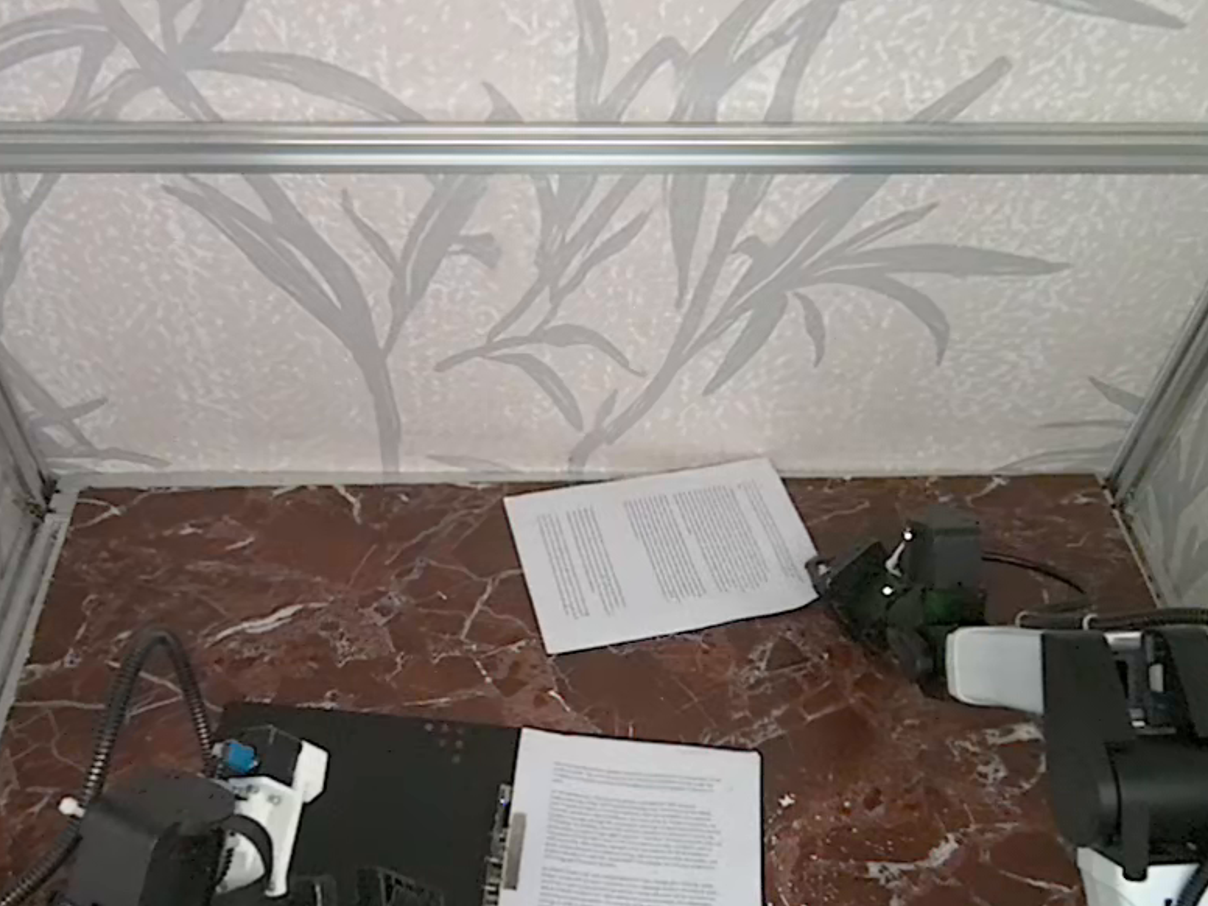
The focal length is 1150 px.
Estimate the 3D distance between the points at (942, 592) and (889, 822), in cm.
20.8
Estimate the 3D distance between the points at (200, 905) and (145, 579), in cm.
65.8
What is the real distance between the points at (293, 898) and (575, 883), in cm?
36.3
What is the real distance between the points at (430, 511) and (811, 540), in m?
0.400
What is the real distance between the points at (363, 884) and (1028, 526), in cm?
87.0
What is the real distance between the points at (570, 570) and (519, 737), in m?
0.211
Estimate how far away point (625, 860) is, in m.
0.957
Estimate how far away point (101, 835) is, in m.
0.527
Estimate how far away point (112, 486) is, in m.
1.253
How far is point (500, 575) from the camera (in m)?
1.160
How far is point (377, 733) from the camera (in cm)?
104.8
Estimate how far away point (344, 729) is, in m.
1.049
